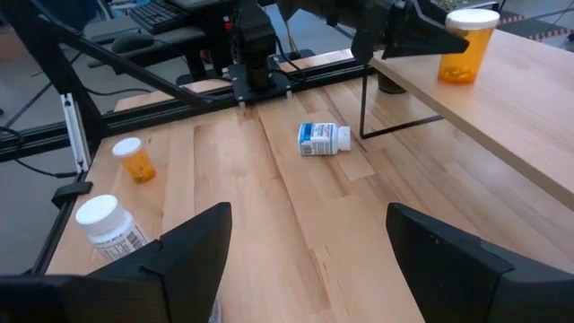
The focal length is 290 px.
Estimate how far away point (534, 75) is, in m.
0.313
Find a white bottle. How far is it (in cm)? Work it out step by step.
Location: (324, 137)
Edge pixels: (298, 139), (350, 139)
Span in pixels = 350 − 298 = 52 px
Physical span ≈ 8.3 cm
Distance = focal length × physical span / span in pixels = 290 × 8.3 / 52 = 46.3 cm
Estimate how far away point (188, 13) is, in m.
0.907
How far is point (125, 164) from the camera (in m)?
0.457
